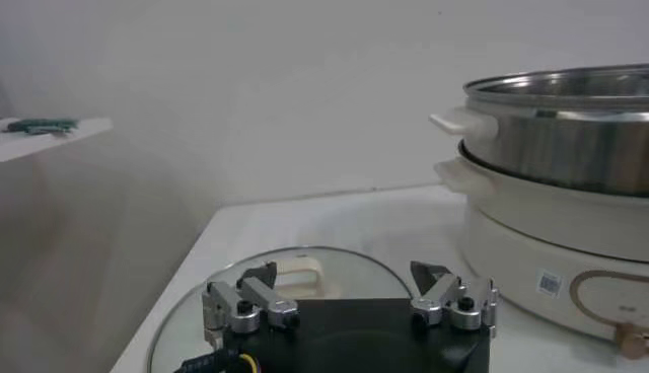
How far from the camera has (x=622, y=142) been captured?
9.07 inches

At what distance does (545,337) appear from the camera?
301 millimetres

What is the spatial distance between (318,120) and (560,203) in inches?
17.75

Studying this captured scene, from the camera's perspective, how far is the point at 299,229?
0.566 m

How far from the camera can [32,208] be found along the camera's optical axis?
2.266ft

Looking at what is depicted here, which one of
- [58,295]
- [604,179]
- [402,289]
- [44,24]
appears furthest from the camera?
[58,295]

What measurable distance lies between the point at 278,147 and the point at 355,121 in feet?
0.522

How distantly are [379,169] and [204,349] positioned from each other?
470 mm

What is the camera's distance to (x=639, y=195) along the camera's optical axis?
232 mm

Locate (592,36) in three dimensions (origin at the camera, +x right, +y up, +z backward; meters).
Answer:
(0.487, 0.281, -0.602)

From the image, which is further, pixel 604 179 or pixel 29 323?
pixel 29 323

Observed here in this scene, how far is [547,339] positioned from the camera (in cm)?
29.8

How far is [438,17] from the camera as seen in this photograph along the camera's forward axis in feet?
1.899

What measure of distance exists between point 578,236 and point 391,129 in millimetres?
425

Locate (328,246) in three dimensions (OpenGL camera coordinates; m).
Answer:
(0.005, -0.082, -0.502)

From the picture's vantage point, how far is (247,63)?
600mm

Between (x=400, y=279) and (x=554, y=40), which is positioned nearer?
(x=400, y=279)

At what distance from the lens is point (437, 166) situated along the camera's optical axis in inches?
15.12

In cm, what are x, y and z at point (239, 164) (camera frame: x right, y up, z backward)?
(-17.0, 5.5, -67.3)

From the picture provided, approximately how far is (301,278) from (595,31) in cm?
68.5

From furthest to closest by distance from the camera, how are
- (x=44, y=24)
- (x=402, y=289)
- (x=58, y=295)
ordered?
(x=58, y=295)
(x=44, y=24)
(x=402, y=289)

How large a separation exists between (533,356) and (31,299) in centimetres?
99.8

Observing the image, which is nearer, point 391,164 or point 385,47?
point 385,47
